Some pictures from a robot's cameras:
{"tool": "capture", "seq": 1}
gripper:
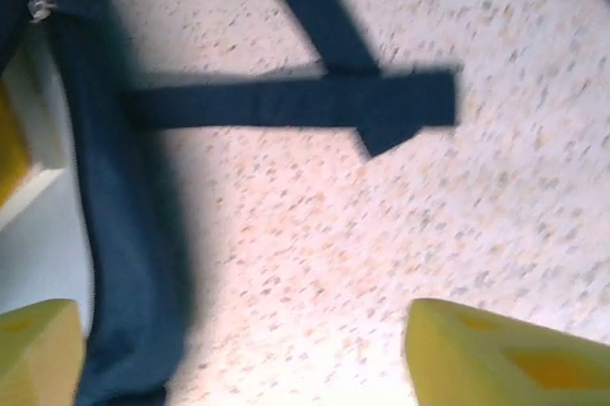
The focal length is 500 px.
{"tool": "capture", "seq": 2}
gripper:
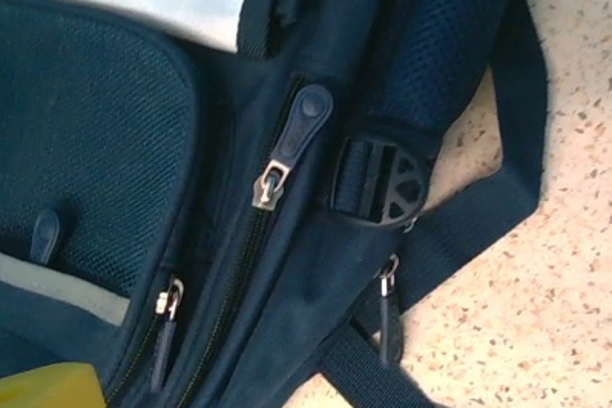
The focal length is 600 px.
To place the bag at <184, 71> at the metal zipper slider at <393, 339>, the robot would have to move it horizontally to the right in the image.
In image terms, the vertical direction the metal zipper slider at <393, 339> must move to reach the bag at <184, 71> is up.
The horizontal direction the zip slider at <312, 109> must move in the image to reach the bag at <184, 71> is left.
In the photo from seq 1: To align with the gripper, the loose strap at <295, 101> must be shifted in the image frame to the left.
